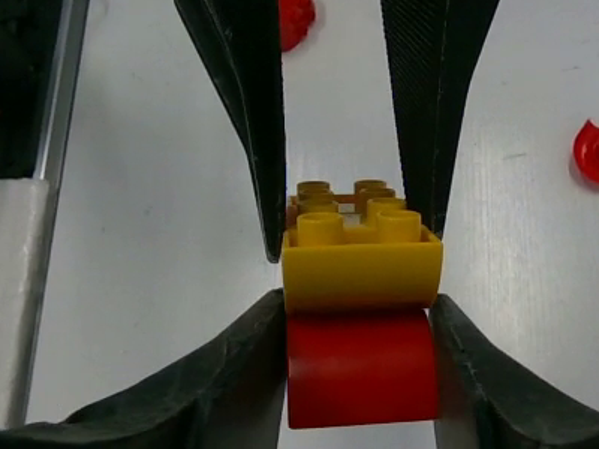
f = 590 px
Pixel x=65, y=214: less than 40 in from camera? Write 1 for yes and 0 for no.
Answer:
1
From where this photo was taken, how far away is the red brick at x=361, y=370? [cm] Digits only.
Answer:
11.9
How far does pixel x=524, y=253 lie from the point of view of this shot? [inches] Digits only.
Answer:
15.9
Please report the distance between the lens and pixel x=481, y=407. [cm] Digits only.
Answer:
7.5
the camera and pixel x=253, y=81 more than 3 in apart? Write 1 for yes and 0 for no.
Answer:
1
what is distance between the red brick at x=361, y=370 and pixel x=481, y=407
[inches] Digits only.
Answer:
1.8
